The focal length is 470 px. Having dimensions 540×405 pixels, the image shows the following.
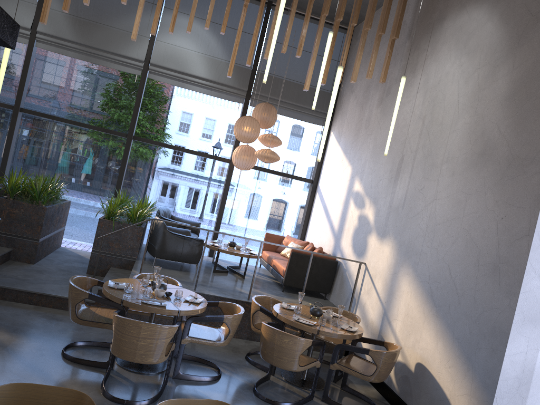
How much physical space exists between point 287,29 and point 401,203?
118 inches

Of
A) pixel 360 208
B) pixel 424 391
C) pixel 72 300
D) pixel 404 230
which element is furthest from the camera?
pixel 360 208

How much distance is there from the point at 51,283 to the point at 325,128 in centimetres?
432

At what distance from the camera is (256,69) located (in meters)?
9.52

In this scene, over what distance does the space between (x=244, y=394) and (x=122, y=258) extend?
3547 mm

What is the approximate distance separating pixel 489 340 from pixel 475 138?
2107 mm

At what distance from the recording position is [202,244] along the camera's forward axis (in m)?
7.49

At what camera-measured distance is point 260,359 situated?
5878 millimetres

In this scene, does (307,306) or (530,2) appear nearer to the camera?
(530,2)

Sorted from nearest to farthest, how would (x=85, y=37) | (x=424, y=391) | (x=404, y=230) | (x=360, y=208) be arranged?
(x=424, y=391)
(x=404, y=230)
(x=360, y=208)
(x=85, y=37)

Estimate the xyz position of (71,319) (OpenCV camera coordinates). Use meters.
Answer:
(-1.95, 1.16, 4.62)

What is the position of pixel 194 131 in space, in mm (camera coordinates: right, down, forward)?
(-4235, -3999, 26172)

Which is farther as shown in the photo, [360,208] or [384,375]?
[360,208]

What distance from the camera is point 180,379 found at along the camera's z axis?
4.77m

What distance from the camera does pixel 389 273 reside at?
20.1 feet

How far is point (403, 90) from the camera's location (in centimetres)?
696

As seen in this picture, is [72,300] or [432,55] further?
[432,55]

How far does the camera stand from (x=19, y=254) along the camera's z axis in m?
7.13

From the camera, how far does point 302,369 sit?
15.5ft

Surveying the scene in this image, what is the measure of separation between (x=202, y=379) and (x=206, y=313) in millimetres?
1587

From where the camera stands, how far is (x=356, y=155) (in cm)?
817

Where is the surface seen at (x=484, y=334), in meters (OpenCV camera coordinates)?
(1.95, 1.20, 4.24)

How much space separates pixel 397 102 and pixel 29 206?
5553 mm
